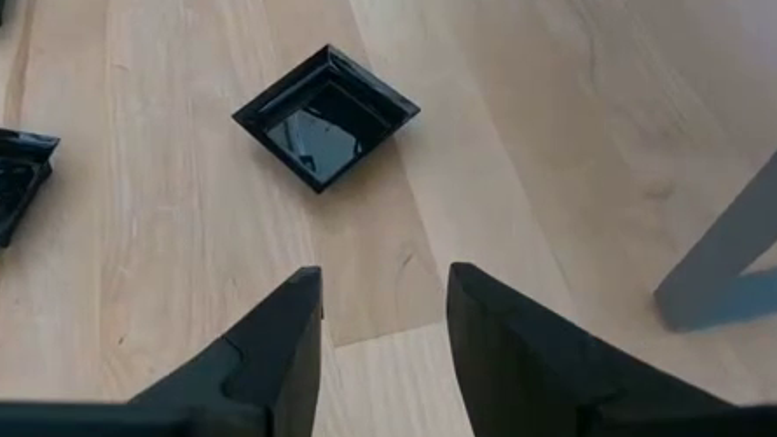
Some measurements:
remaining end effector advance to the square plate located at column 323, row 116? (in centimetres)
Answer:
17.2 centimetres.
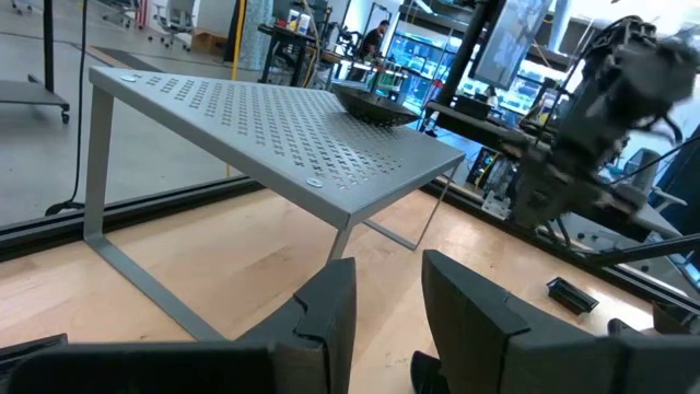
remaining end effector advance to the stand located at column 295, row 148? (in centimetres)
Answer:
14.0 centimetres.
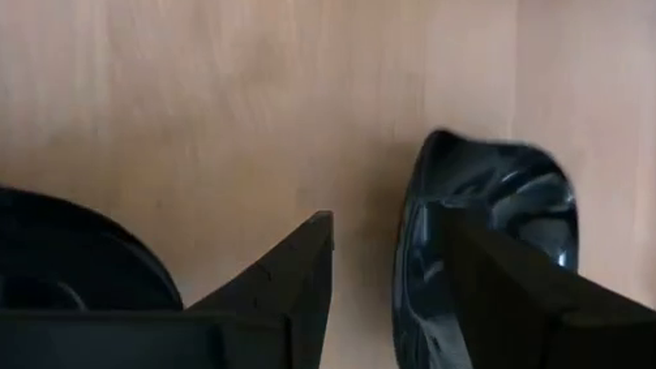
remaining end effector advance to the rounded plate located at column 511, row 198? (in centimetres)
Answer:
3.3 centimetres.
